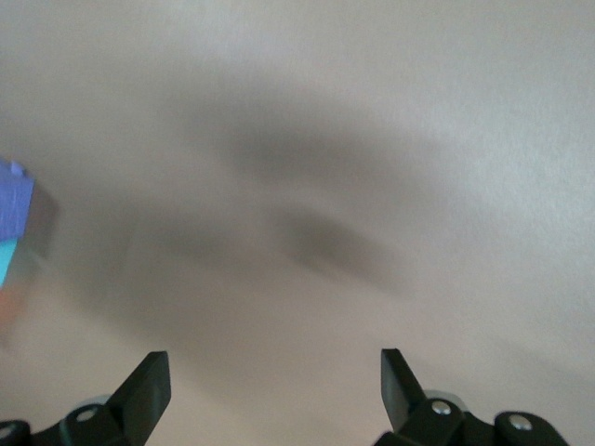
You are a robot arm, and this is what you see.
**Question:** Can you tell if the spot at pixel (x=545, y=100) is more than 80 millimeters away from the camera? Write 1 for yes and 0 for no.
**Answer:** 1

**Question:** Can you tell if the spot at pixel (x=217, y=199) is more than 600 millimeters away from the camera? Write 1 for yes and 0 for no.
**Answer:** 0

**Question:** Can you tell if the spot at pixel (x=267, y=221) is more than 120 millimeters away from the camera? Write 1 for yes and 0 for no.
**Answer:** 1

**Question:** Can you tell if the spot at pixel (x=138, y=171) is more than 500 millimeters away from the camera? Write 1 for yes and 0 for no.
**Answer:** 0

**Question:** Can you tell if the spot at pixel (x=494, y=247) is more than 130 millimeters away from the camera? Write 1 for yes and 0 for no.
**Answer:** 1

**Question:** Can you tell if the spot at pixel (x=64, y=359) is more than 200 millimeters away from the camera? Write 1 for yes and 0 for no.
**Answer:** 1

